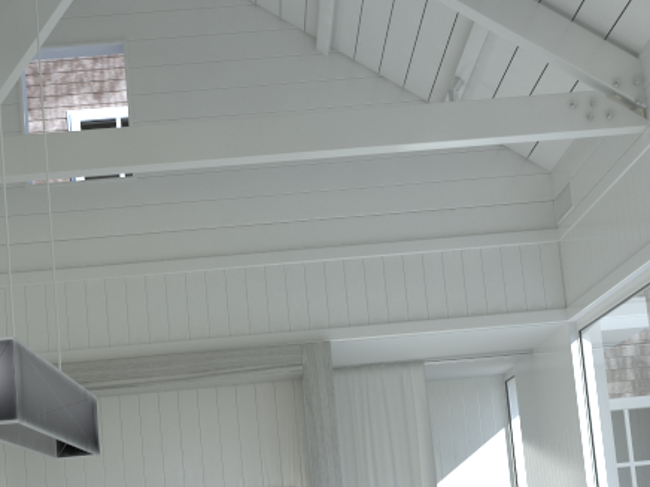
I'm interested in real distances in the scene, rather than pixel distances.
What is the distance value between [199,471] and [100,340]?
44.9 inches

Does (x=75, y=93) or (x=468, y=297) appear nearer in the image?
(x=468, y=297)

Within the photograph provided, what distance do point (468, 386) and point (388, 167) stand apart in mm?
3457

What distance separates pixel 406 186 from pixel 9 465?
3.36 metres

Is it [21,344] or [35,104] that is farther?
[35,104]

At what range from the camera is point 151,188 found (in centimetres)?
910

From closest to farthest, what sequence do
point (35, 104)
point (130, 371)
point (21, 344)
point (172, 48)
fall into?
point (21, 344) < point (130, 371) < point (172, 48) < point (35, 104)

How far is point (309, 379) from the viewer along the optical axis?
28.8ft

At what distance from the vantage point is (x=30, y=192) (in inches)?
357

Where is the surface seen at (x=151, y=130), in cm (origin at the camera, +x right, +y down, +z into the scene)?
(-89, -57, 681)

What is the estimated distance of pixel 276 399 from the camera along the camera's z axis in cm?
916

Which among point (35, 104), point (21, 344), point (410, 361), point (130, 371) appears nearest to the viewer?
point (21, 344)

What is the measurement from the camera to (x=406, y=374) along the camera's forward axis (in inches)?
403

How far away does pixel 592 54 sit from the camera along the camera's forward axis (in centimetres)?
697

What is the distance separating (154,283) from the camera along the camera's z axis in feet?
29.4

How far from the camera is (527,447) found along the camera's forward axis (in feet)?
35.4

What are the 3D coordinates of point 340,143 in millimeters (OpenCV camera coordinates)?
(81, -507, 6825)

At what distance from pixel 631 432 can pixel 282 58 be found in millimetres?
3559

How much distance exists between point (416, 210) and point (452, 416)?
11.0ft

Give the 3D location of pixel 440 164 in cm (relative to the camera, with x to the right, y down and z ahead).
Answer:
(80, -54, 921)

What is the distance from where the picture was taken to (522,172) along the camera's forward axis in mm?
9213

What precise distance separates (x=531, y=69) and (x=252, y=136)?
198cm

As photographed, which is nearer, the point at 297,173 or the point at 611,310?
the point at 611,310
